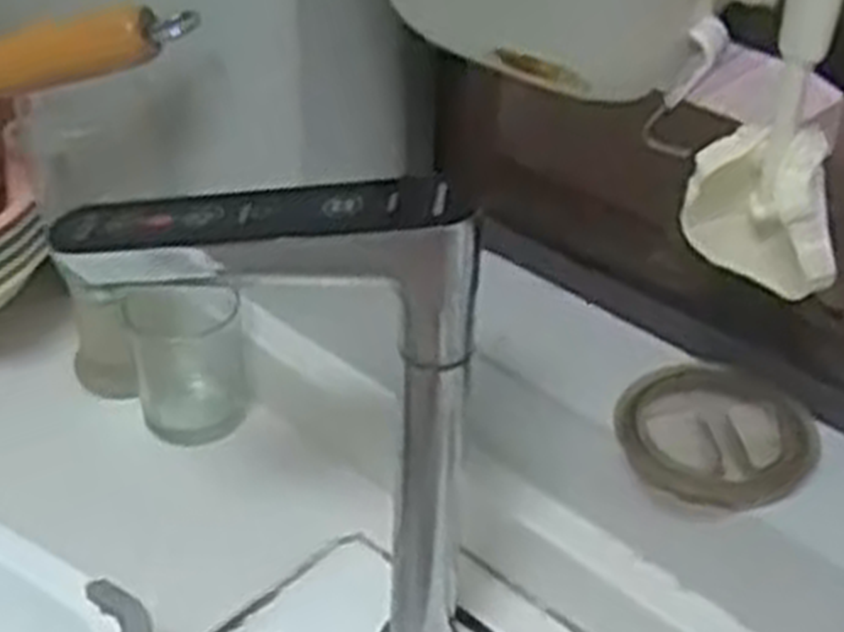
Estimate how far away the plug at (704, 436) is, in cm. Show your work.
Edge pixels: (616, 436), (819, 437)
Physical size ≈ 9.0 cm
Size in the image = √((819 - 616)² + (437 - 436)²) = 203 px
Focal length ≈ 1340 px
Depth = focal length × physical size / size in the image = 1340 × 9.0 / 203 = 59.4 cm
